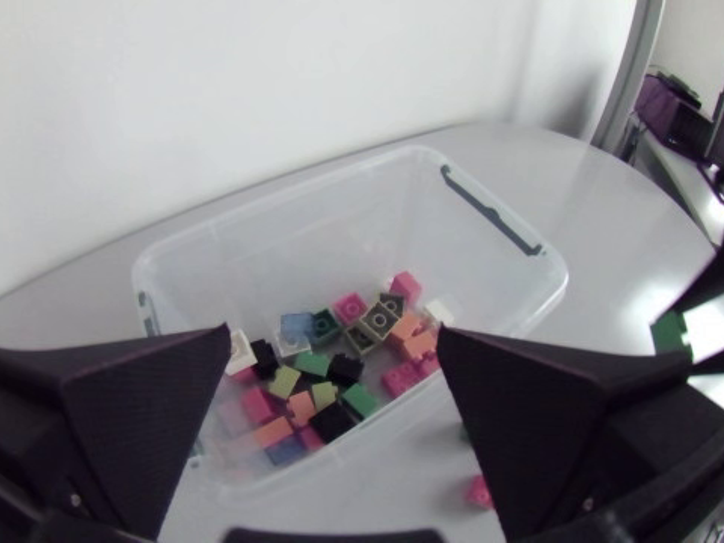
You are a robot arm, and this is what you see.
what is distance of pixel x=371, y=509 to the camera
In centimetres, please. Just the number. 26.9
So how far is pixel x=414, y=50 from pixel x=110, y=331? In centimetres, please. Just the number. 64.9
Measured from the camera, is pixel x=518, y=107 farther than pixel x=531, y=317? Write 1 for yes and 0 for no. 1
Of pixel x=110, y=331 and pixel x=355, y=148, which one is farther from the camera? pixel x=355, y=148
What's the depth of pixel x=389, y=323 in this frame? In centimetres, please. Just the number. 35.2
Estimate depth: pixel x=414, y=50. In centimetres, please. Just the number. 50.6
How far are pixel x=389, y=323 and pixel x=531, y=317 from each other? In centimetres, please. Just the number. 17.0
